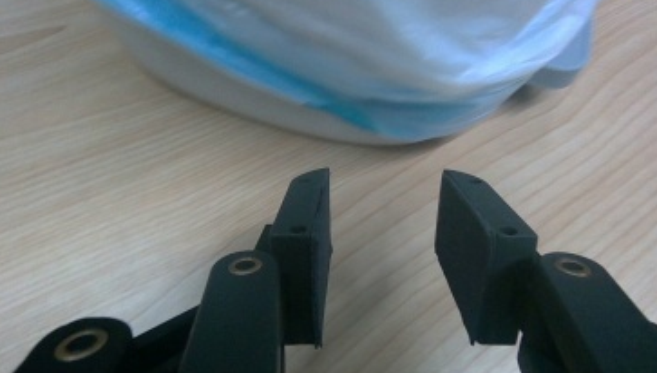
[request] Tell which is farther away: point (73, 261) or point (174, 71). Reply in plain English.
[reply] Of point (73, 261) and point (174, 71), the one sitting further away is point (174, 71).
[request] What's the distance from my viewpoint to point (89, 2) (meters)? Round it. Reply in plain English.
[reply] In camera coordinates, point (89, 2) has a depth of 0.21 m.
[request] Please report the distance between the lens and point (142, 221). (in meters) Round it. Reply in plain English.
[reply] Relative to the camera, point (142, 221) sits at a depth of 0.15 m.
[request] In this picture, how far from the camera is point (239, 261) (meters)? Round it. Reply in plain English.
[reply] The range from the camera to point (239, 261) is 0.07 m.
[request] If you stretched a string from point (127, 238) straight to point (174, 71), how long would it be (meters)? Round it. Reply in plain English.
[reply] Measured point to point, point (127, 238) and point (174, 71) are 0.07 m apart.
